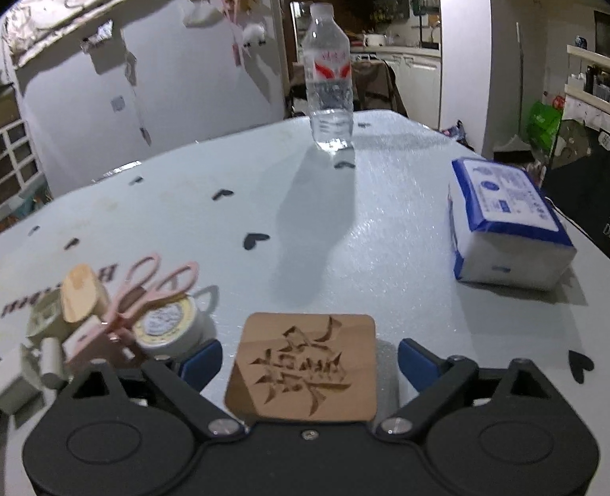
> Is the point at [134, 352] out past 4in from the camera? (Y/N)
Y
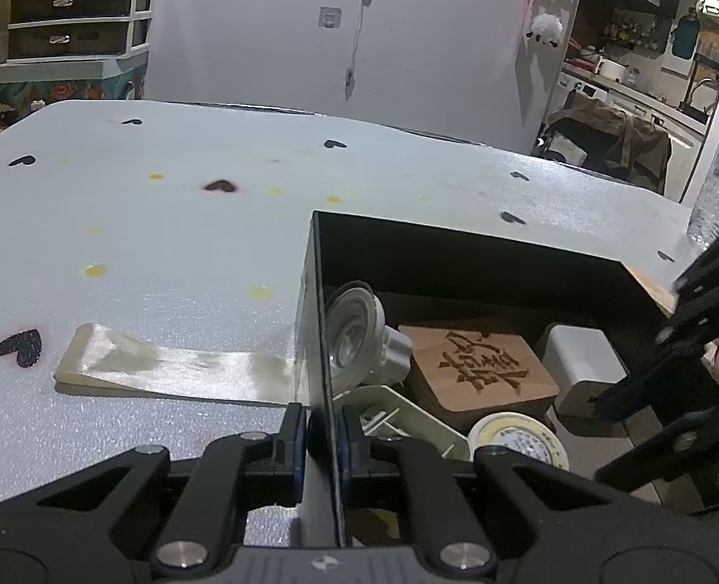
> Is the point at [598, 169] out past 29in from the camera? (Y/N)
Y
